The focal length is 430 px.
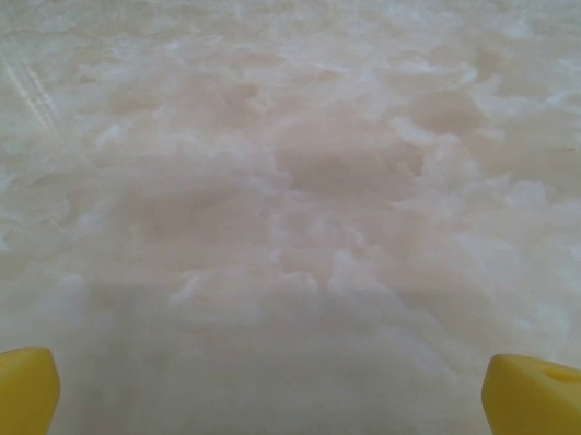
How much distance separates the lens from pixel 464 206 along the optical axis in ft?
0.63

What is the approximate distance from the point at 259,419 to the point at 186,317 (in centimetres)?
4.6

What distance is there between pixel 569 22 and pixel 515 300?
216 millimetres

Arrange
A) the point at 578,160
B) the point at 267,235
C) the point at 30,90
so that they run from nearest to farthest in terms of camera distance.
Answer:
the point at 267,235, the point at 578,160, the point at 30,90

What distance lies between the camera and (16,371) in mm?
78

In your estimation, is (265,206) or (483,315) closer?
(483,315)

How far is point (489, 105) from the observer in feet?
0.77

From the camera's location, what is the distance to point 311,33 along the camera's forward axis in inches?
10.97

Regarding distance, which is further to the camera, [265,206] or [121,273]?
[265,206]

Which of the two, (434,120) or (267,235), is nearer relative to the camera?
(267,235)

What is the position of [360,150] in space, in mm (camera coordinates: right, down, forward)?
(34, -33, 214)

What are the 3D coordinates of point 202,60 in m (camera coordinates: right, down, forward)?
(-0.054, -0.097, 0.262)

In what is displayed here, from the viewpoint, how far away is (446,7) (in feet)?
0.97

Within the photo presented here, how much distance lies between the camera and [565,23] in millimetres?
282

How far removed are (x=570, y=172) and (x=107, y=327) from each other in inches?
8.40

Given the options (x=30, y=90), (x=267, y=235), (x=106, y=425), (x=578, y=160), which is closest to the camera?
(x=106, y=425)

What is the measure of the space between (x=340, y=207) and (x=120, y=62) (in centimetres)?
17.3

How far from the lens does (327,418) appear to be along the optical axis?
140 mm

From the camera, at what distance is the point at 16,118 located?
232 millimetres

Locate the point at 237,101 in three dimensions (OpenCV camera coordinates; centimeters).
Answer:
(-2.9, -6.5, 23.8)

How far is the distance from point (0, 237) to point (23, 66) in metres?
0.14

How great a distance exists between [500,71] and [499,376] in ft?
0.70

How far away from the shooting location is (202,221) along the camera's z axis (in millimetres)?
188
